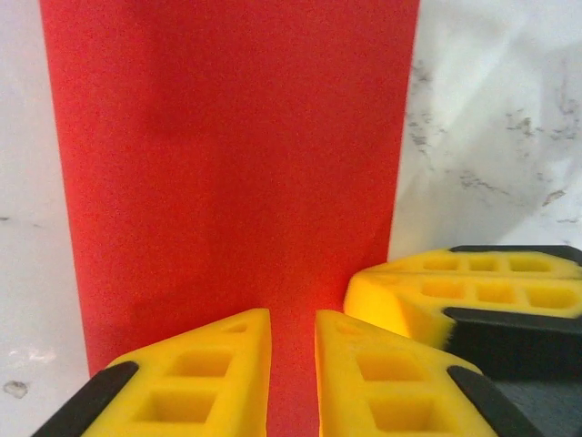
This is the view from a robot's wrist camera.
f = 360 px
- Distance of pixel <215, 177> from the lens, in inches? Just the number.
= 3.5
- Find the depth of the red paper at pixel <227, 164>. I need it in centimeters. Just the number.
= 8.9
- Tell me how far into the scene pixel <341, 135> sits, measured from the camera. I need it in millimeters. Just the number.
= 101
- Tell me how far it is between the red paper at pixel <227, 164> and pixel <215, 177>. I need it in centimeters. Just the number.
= 0.4
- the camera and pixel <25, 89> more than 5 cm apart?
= Yes.
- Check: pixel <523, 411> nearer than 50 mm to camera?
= No.
